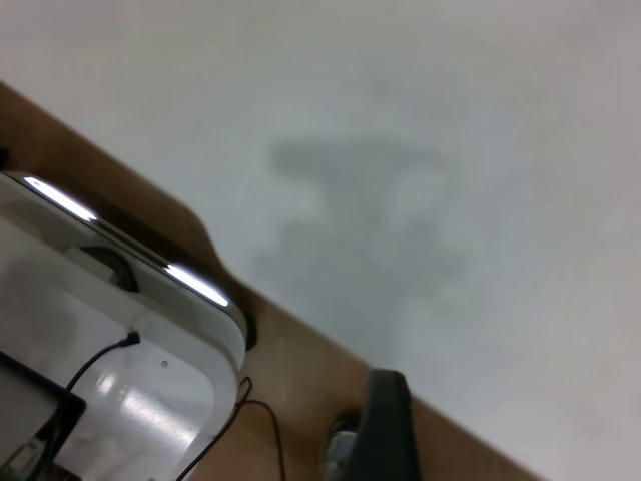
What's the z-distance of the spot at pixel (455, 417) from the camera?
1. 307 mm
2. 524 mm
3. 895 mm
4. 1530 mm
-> 2
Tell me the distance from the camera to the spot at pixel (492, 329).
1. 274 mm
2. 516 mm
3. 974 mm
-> 2
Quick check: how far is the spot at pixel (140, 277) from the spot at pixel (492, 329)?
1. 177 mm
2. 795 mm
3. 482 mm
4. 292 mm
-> 4
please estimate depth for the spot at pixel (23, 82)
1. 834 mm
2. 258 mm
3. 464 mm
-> 3
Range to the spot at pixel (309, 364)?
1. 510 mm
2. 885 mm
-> 1
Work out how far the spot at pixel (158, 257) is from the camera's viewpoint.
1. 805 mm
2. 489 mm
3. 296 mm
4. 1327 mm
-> 2
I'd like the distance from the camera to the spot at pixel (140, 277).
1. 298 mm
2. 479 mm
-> 2
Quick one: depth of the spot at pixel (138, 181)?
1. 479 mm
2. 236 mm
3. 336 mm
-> 1
